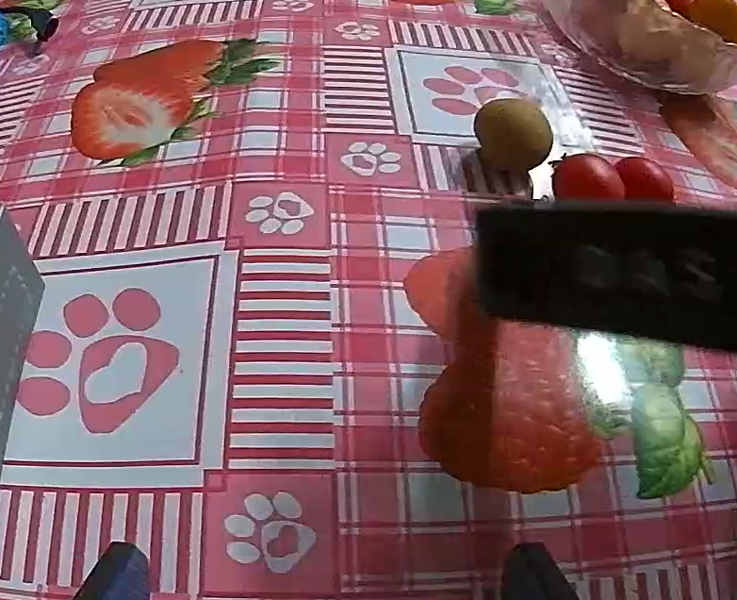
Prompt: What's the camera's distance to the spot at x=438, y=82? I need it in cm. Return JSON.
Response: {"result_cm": 22.6}

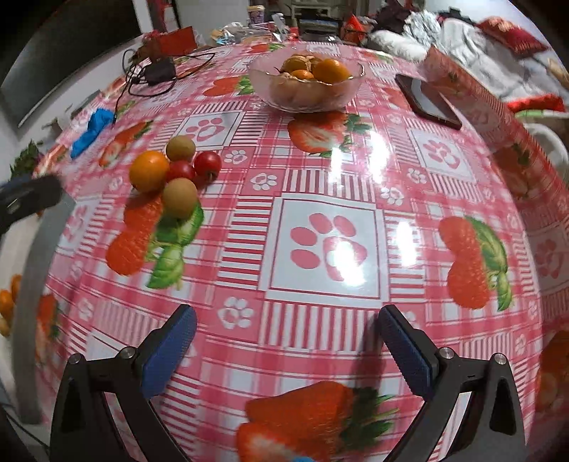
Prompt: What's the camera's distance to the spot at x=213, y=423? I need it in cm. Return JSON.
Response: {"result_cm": 8.4}

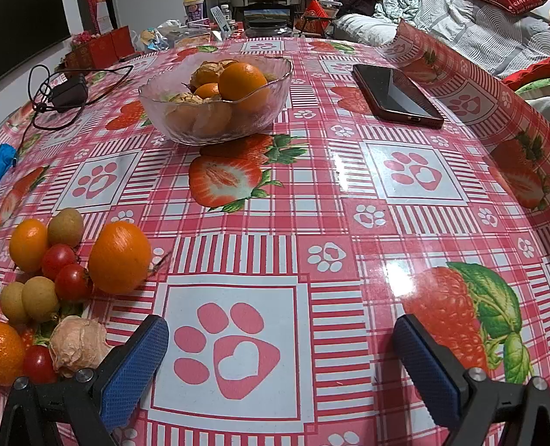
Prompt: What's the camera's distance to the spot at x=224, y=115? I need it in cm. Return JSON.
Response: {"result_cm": 16.6}

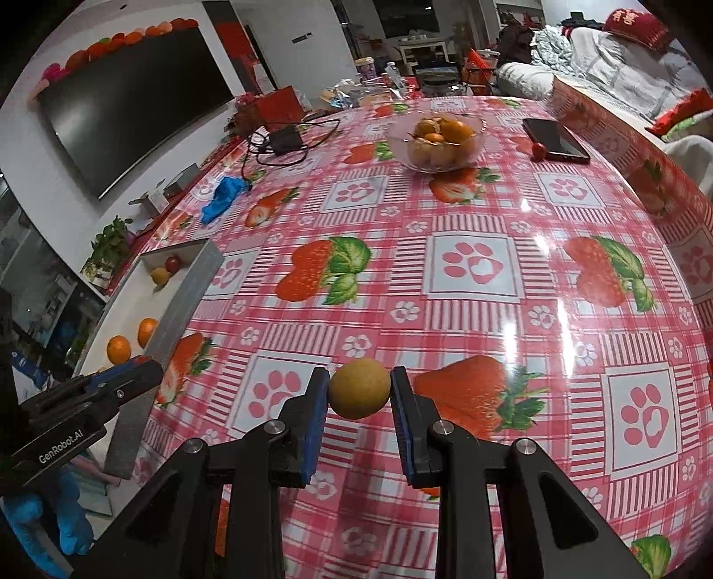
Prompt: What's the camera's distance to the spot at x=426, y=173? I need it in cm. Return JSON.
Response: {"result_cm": 29.6}

